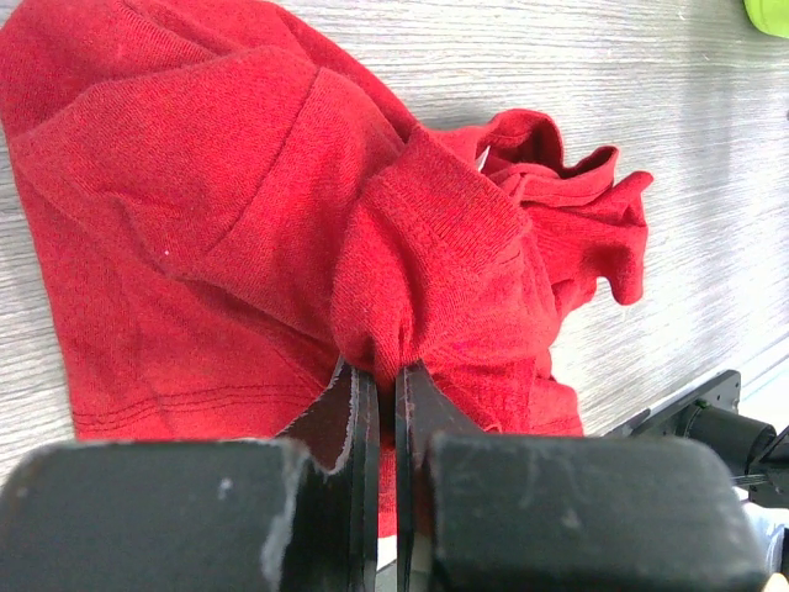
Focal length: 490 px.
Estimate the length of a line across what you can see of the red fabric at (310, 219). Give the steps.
Physical size ≈ 26.9 cm
Edges: (28, 219), (644, 219)
Size in the image = 644 - 28 = 616 px
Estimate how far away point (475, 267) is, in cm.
12.7
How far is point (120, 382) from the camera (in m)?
0.183
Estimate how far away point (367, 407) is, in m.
0.095
